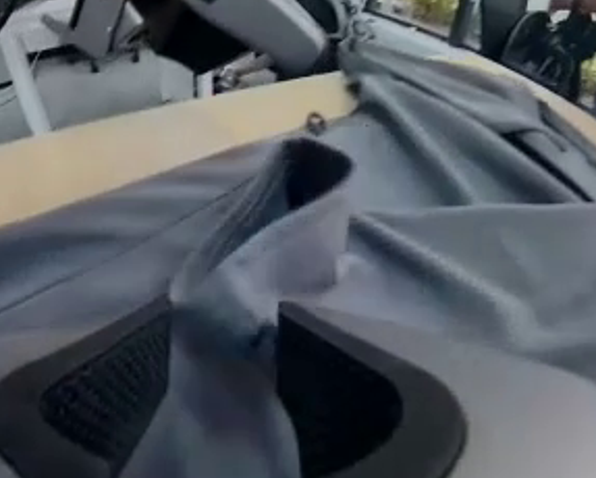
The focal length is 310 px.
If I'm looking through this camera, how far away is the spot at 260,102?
28.0 centimetres
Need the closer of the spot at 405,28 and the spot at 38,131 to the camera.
The spot at 38,131
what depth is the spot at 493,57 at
116.3 centimetres
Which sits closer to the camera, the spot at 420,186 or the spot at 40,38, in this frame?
The spot at 420,186
